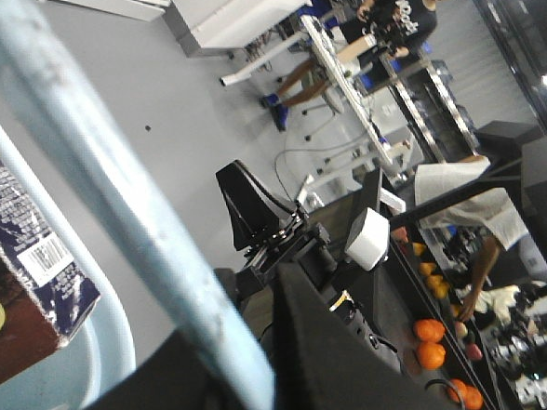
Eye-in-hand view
Let me know whether the spot at <135, 43> is farther from the camera than 140 centimetres. Write 1 for yes and 0 for no.
1
How far does the spot at <341, 354> lie from the point of view of this shot? Round it. Spell it out.
eight centimetres
From where the camera is, is the spot at <220, 389> the more distant one compared to the spot at <171, 124>? Write 1 for yes and 0 for no.
0
Give me the range from the camera to the spot at <400, 400>. Round it. Spell it out.
seven centimetres
Report the point-to-point distance between the spot at <176, 224> and the spot at <50, 61>. Round it. Spell it out.
three centimetres
Tell me how far into the scene the spot at <176, 224> sits, measured from the camera. Round it. Spell it out.
seven centimetres
What's the z-distance of the spot at <50, 61> from the camera? Round it. Spell it out.
seven centimetres
